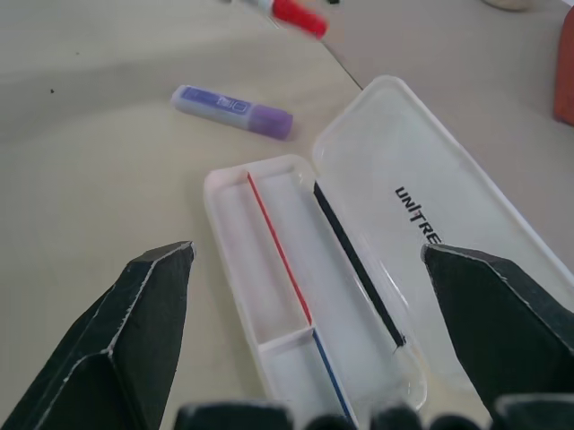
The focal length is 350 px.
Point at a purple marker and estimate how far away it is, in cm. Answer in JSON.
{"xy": [257, 118], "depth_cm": 31.0}
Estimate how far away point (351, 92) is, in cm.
35.8
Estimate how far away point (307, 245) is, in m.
0.256
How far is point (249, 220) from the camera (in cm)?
26.4
